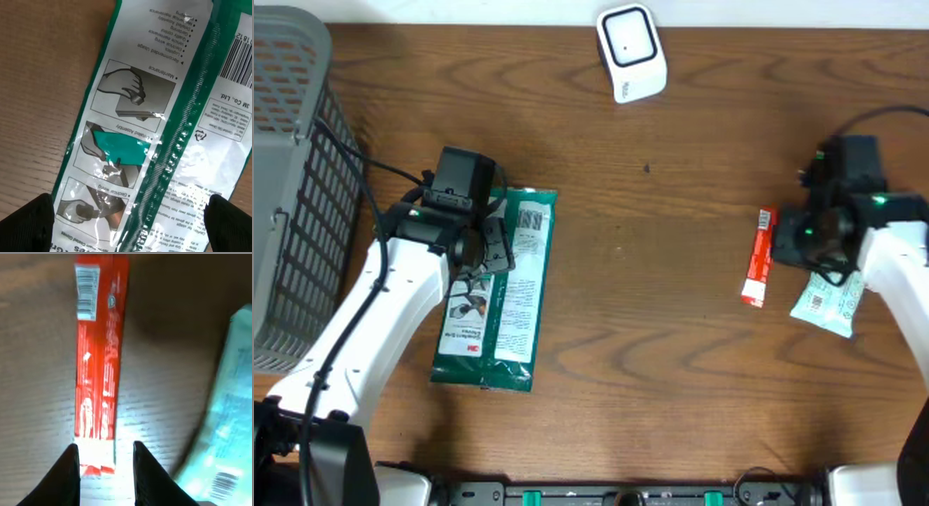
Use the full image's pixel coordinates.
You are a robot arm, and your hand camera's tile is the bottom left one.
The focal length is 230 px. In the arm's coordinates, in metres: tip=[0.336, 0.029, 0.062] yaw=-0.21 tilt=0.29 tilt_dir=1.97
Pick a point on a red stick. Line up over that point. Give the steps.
Red stick: at (98, 359)
Spot straight below the gripper: (118, 408)
Offset right in the picture: about -0.014 m
Offset up in the picture: about 0.036 m
Picture right, in the arm's axes = (cos(yaw), sin(yaw)) = (cos(-0.21), sin(-0.21)) = (0.978, -0.208)
Picture up, in the arm's axes = (-sin(yaw), cos(yaw)) = (0.208, 0.978)
Move = offset right * picture right + offset up * picture up = -0.014 * (0.978, -0.208) + 0.036 * (0.208, 0.978) = (-0.006, 0.038) m
Target = tip + move = (0.336, 0.029) + (-0.006, 0.038) = (0.330, 0.067) m
Length of the move = sqrt((-0.006)^2 + 0.038^2) = 0.038 m
Lined up already (within 0.02 m)? 0.038 >= 0.02, so no
